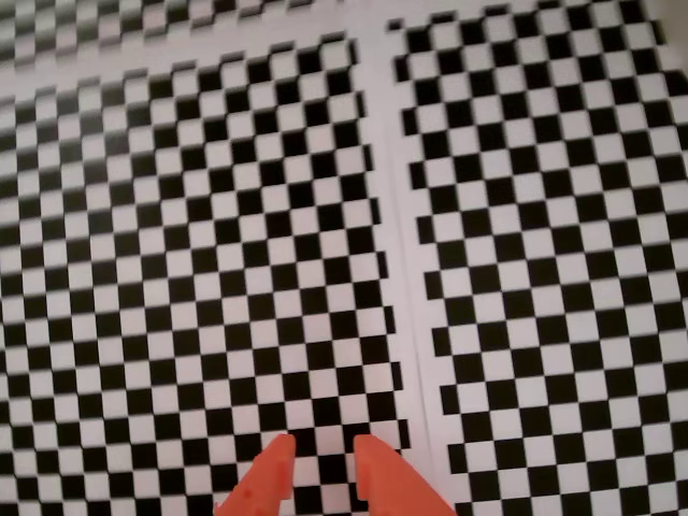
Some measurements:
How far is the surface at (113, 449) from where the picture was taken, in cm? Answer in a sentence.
Along the camera's viewing axis, the surface at (113, 449) is 10.1 cm out.

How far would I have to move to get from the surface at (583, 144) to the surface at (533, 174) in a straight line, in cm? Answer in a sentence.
Taking depth into account, the surface at (583, 144) and the surface at (533, 174) are 1.4 cm apart.

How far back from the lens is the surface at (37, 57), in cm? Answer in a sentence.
From the lens, the surface at (37, 57) is about 9.9 cm away.

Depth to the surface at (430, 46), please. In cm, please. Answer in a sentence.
The image puts the surface at (430, 46) at a depth of 9.5 cm.

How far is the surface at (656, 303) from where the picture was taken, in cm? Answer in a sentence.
The camera is separated from the surface at (656, 303) by 9.2 cm.

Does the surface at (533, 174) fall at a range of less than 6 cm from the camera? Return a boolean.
False

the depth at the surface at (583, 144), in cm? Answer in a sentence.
The surface at (583, 144) lies at roughly 9.3 cm from the camera.

